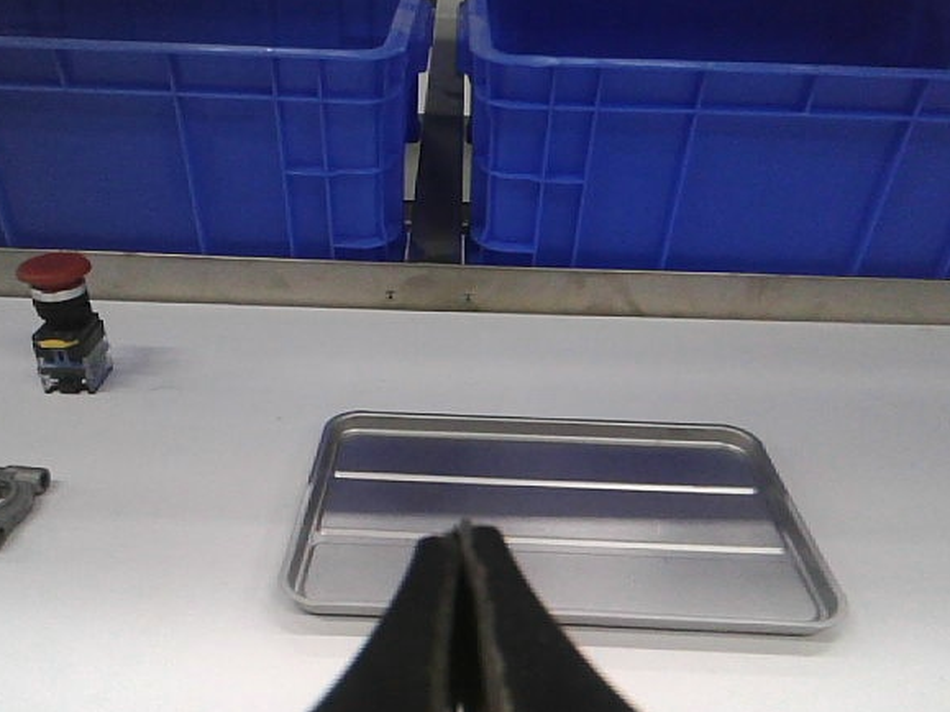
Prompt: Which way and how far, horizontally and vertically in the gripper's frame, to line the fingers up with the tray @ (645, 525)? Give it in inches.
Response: Right by 3.6 inches, then down by 5.3 inches.

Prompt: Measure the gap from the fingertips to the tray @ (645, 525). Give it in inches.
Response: 11.5 inches.

